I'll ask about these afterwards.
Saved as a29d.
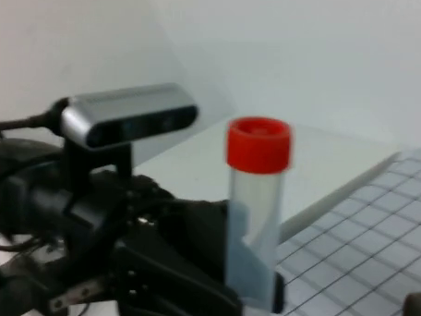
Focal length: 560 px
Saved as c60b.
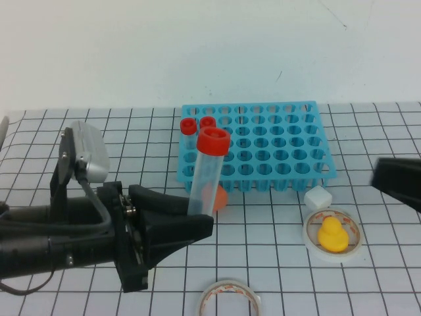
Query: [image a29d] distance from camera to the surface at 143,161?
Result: 144.3 centimetres.
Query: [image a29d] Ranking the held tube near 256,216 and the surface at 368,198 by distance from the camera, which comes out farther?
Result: The surface at 368,198.
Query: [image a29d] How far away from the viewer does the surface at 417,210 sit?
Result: 70.2 centimetres.
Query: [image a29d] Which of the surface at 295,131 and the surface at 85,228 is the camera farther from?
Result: The surface at 295,131.
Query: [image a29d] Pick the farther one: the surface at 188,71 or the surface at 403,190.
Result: The surface at 188,71.
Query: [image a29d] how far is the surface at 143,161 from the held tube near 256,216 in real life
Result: 122.2 centimetres.
